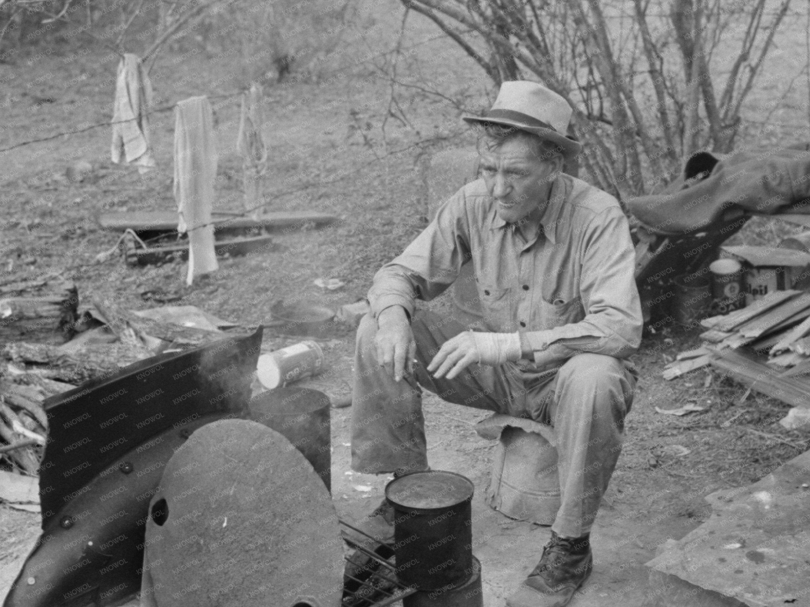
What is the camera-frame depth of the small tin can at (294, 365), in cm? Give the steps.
Edges: (256, 375), (323, 354)
True span across the view ~ 38.3 cm
Span in the image = sqrt((323 - 256)**2 + (375 - 354)**2) = 70 px
Focal length ~ 1030 px
Depth = focal length * true span / span in the image = 1030 * 38.3 / 70 = 563.6 cm
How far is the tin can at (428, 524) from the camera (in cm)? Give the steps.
Edges: (428, 470), (428, 592)
True span across the view ~ 37.8 cm
Span in the image = 592 - 470 = 122 px
Depth = focal length * true span / span in the image = 1030 * 37.8 / 122 = 319.1 cm
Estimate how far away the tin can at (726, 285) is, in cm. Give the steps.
Edges: (722, 258), (727, 313)
True span across the view ~ 31.7 cm
Span in the image = sqrt((727 - 722)**2 + (313 - 258)**2) = 55 px
Depth = focal length * true span / span in the image = 1030 * 31.7 / 55 = 593.7 cm
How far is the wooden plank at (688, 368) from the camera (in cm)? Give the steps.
Edges: (662, 376), (709, 356)
True span across the view ~ 28.2 cm
Span in the image = sqrt((709 - 662)**2 + (376 - 356)**2) = 51 px
Depth = focal length * true span / span in the image = 1030 * 28.2 / 51 = 569.5 cm
